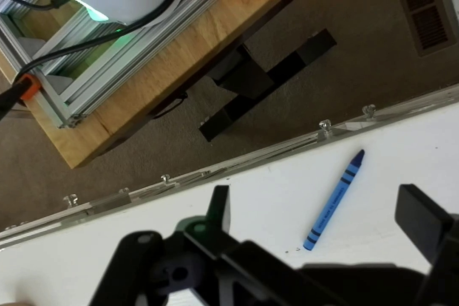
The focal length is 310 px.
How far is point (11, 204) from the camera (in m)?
1.51
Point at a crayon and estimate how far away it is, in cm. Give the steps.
Position in the image: (333, 201)
Opposite edges: (306, 248), (363, 150)
Size in pixels = √((363 − 306)² + (248 − 150)²) = 113 px
Actual size ≈ 8.7 cm
Depth = focal length × actual size ÷ size in pixels = 310 × 8.7 ÷ 113 = 23.9 cm
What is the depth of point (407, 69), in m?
1.12
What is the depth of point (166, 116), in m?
1.27
